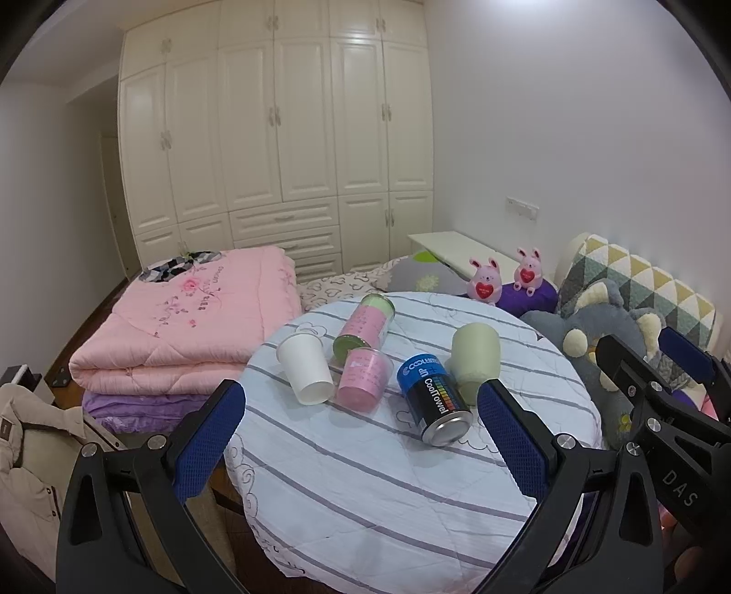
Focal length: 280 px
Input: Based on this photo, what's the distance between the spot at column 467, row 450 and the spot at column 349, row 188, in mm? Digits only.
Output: 1910
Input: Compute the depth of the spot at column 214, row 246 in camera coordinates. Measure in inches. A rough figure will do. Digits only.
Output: 70
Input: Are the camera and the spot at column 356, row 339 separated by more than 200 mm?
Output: yes
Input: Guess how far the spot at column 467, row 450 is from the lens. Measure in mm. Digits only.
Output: 283
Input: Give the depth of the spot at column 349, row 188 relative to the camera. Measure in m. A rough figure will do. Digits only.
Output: 1.91
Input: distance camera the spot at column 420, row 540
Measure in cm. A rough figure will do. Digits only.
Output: 19
